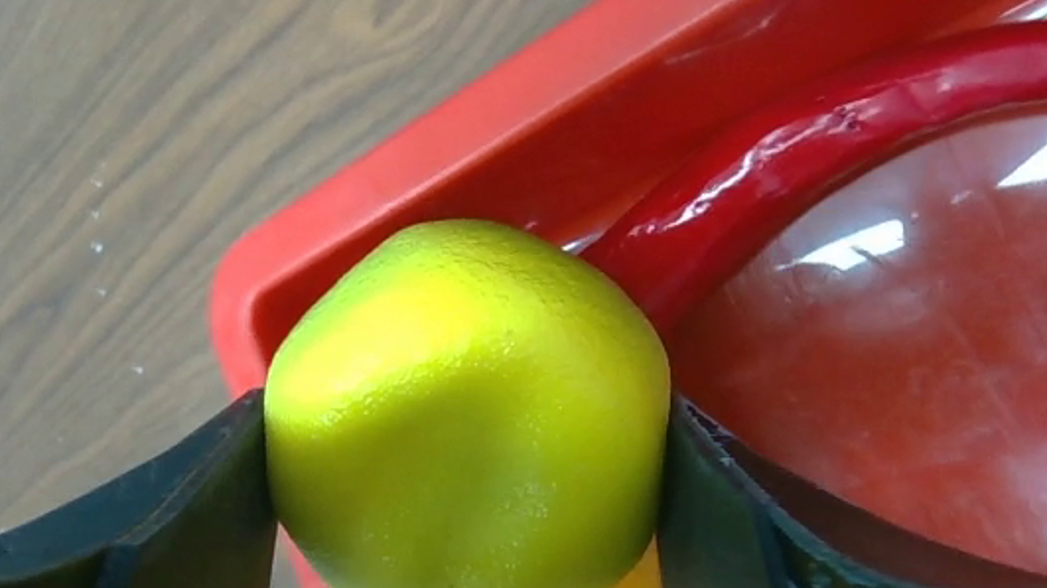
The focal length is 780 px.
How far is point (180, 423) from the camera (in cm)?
30.8
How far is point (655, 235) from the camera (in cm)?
16.7
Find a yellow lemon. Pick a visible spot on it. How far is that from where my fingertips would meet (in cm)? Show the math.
Where the fingertips would meet: at (469, 409), depth: about 14.9 cm
Yellow lemon: at (468, 401), depth: about 11.2 cm
Ahead = object depth - fingertip depth = 11.2 - 14.9 = -3.7 cm
Right of the fingertips: about 0.0 cm
Down from the fingertips: about -0.6 cm
Distance = sqrt(ahead^2 + right^2 + down^2) = sqrt((-3.7)^2 + 0.0^2 + (-0.6)^2) = 3.7 cm
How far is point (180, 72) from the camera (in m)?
0.287
